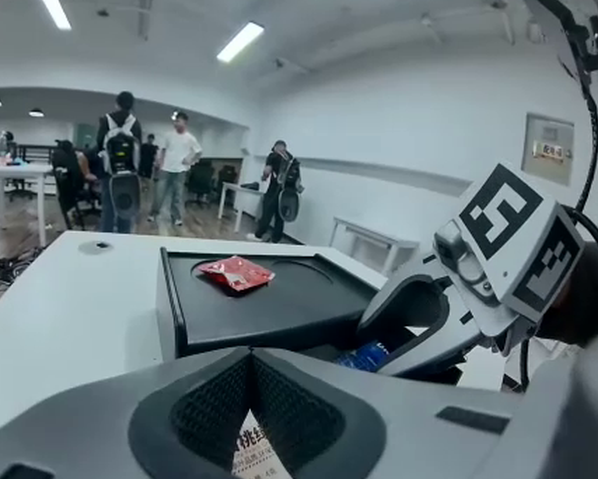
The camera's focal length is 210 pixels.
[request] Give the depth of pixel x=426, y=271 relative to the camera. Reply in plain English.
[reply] Judging by eye, pixel x=426, y=271 is 0.19 meters from the camera.
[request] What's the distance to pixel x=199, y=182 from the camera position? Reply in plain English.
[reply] In camera coordinates, pixel x=199, y=182 has a depth of 4.36 meters.
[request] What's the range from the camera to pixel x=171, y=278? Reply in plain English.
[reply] Seen from the camera, pixel x=171, y=278 lies at a depth of 0.15 meters.
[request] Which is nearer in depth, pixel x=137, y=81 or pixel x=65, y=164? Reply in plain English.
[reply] Checking pixel x=137, y=81 against pixel x=65, y=164, the one with less depth is pixel x=65, y=164.
